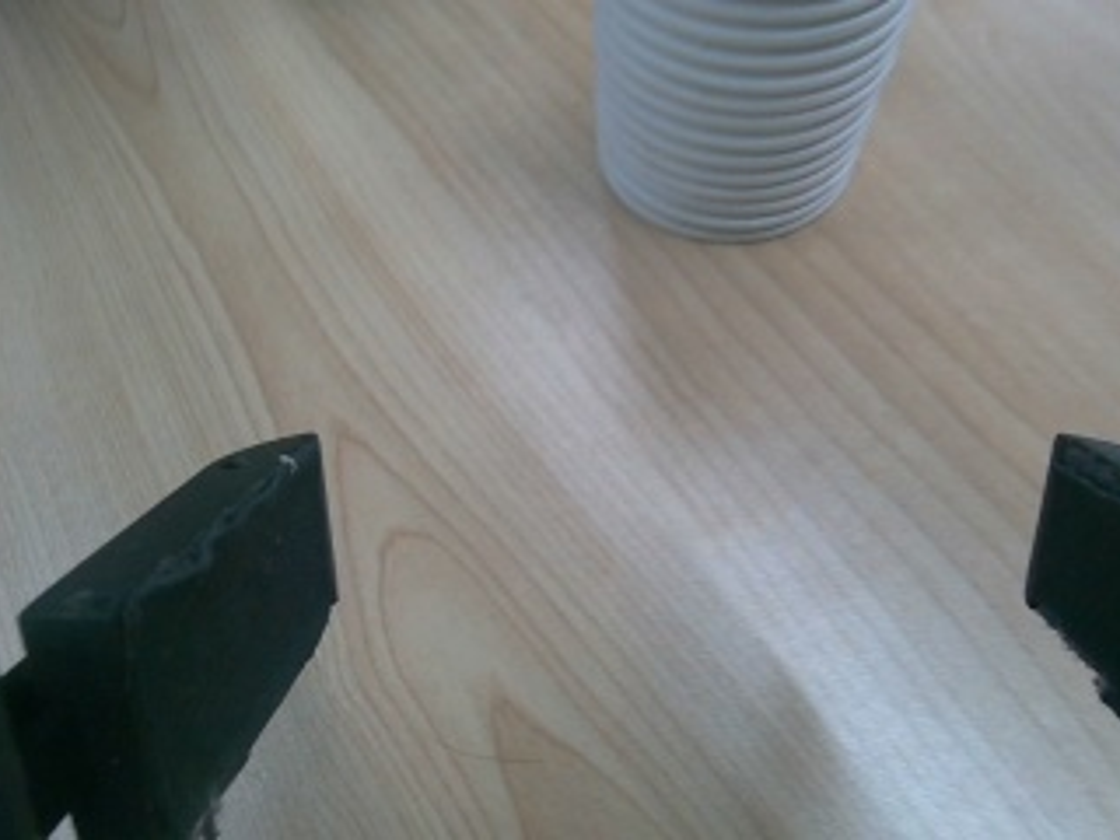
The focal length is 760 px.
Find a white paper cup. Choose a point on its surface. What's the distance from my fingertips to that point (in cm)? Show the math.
Where the fingertips would meet: at (670, 477), depth ~ 11.2 cm
White paper cup: at (740, 78), depth ~ 15.6 cm
Forward = object depth - fingertip depth = 15.6 - 11.2 = 4.4 cm
Right of the fingertips ~ 1.8 cm
Down from the fingertips ~ -7.9 cm
Total distance = sqrt(forward**2 + right**2 + down**2) = sqrt(4.4**2 + 1.8**2 + (-7.9)**2) = 9.2 cm
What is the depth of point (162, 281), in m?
0.196
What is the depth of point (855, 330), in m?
0.186
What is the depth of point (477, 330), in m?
0.188
